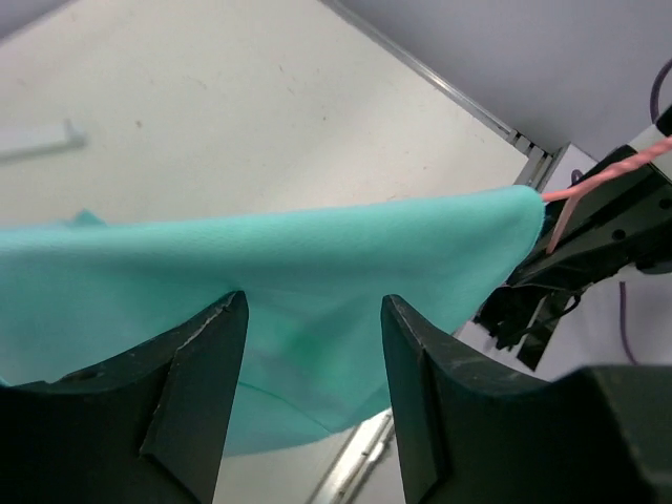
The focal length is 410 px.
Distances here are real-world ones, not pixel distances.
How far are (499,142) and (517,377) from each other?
71.0 centimetres

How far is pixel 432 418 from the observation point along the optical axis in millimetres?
78

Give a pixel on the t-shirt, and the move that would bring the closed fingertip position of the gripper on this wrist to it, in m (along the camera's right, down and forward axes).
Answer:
[315, 252], offset (0.001, -0.018, -0.007)

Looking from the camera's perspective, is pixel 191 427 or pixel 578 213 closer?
pixel 191 427

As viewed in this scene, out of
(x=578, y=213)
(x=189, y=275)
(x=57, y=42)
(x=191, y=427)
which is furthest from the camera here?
(x=57, y=42)

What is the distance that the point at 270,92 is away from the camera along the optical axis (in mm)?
647

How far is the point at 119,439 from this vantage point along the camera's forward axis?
0.208 feet

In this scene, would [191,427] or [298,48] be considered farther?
[298,48]

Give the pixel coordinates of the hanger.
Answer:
(588, 185)

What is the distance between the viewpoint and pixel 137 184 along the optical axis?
0.557 m

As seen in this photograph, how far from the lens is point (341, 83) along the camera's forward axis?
0.680 metres

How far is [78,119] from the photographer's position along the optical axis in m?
0.572

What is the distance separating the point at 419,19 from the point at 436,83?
10.9cm

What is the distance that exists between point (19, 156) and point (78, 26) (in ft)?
0.792

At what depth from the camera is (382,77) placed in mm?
701

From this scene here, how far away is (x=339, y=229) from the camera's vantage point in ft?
0.465

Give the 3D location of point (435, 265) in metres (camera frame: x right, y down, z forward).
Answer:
(0.043, 0.004, 0.165)

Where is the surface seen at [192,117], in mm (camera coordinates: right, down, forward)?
(-200, -205, 607)

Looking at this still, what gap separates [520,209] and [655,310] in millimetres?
669
